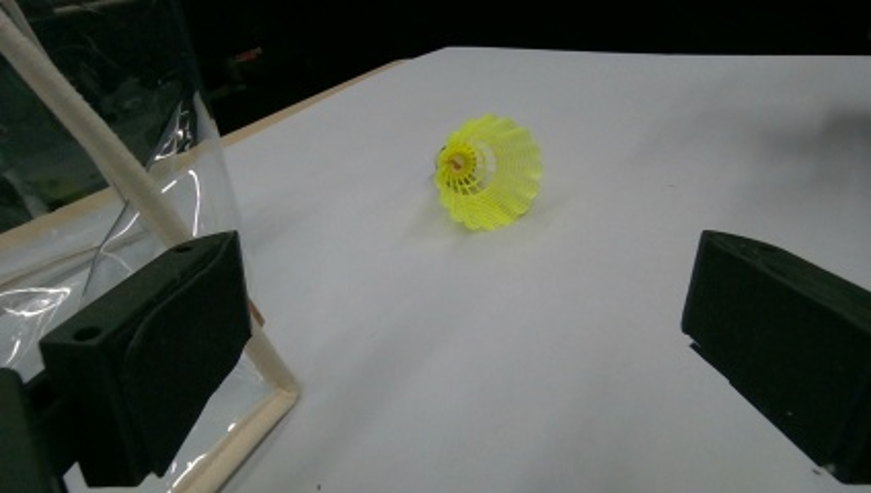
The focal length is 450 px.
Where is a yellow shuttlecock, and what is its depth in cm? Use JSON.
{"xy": [469, 194], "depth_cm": 27.2}
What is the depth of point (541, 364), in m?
0.18
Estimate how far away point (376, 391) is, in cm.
17.9
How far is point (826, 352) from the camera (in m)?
0.06
